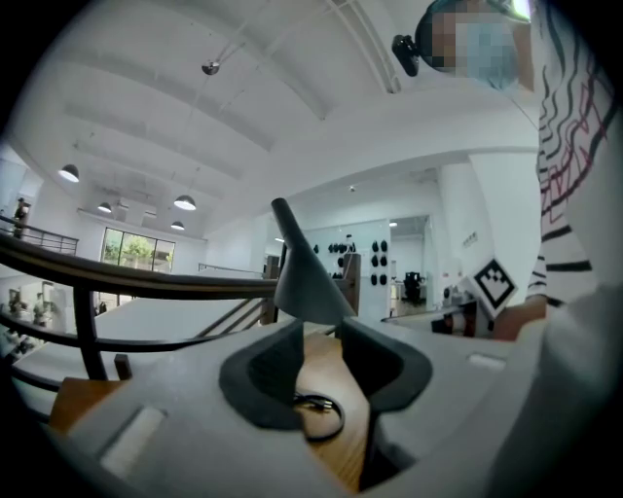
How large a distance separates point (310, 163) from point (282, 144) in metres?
1.309

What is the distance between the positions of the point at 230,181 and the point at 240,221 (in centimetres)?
139.0

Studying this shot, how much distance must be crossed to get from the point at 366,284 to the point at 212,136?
503.6 centimetres

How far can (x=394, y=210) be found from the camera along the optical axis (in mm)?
3295

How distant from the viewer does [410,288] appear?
16.143ft

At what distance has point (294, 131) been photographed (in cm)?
260.8

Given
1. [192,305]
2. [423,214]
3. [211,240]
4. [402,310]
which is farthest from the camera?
[211,240]

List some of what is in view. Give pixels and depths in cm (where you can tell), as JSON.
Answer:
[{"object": "cone", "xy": [304, 283], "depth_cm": 24.4}, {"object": "base ring", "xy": [320, 406]}]

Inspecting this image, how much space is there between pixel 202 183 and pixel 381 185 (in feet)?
17.561

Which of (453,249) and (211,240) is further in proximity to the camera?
(211,240)

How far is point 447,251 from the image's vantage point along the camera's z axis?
247.0 centimetres

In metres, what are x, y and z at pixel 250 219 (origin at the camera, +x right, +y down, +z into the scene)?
(-1.698, -0.712, 3.539)

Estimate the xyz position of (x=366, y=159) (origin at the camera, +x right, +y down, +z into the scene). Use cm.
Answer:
(58.2, -103.8, 153.0)

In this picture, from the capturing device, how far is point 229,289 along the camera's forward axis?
505 mm

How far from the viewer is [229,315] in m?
1.743

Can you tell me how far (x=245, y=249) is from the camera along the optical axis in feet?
11.187

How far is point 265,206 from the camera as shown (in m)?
2.681

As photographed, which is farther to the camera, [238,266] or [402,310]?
[402,310]
